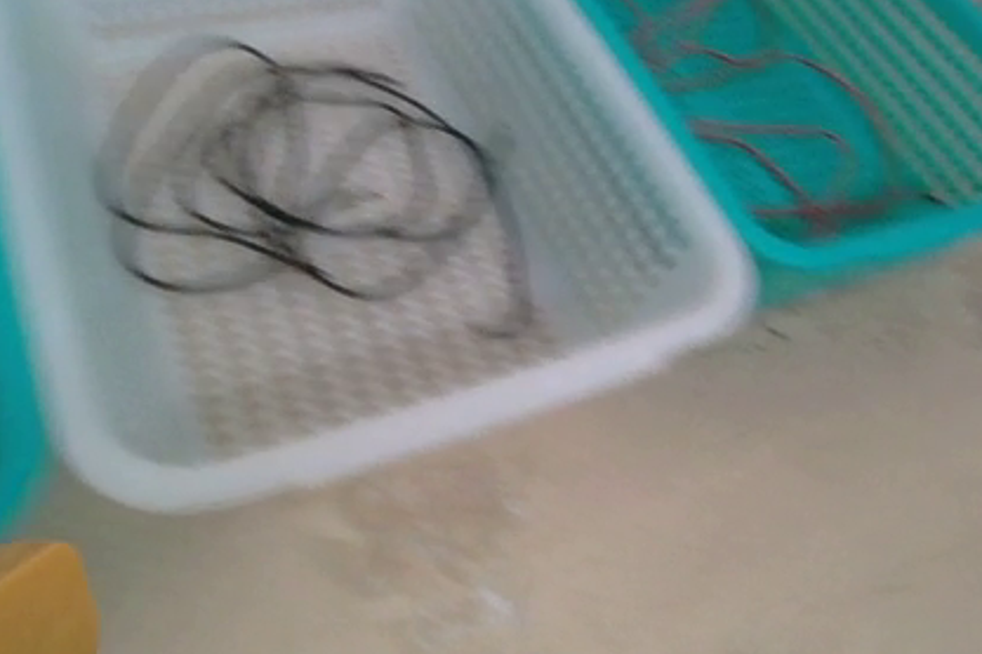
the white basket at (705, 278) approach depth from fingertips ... 26.9 cm
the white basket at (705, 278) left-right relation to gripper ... right
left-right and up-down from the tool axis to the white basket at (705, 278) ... right: 7.0 cm, down: 11.3 cm
